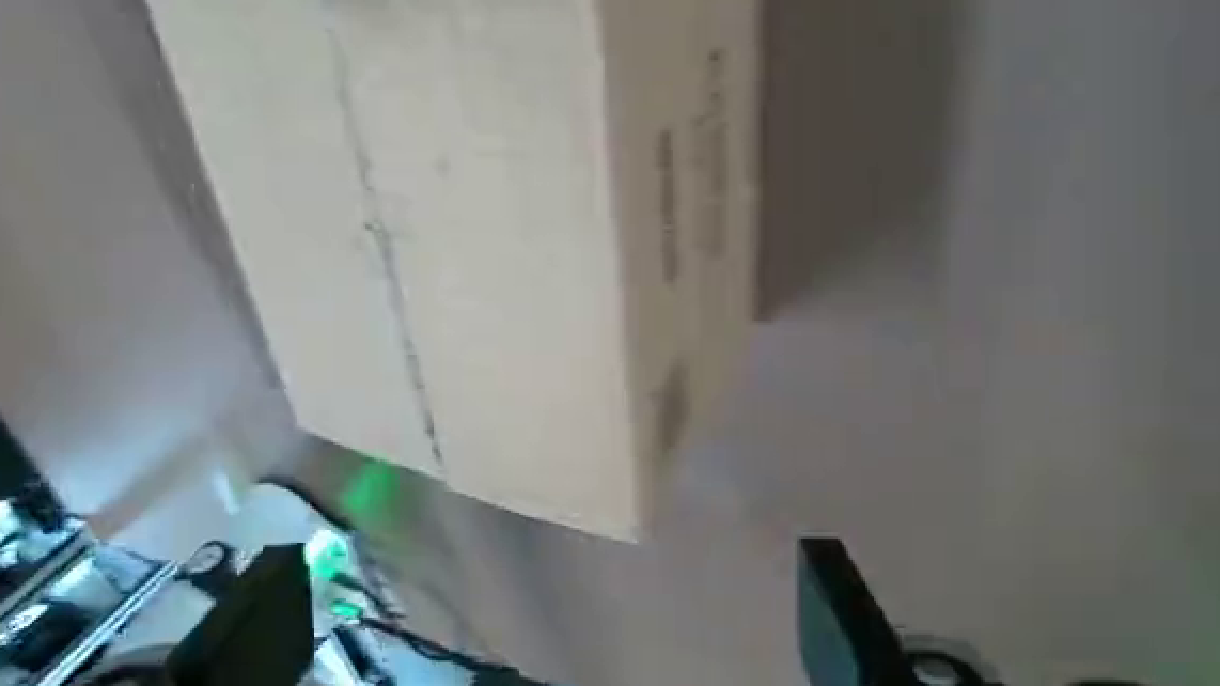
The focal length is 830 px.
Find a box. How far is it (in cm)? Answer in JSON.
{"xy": [456, 18], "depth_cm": 30.6}
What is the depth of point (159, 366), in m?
0.96
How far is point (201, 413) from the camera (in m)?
0.98
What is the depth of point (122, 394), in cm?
104.3
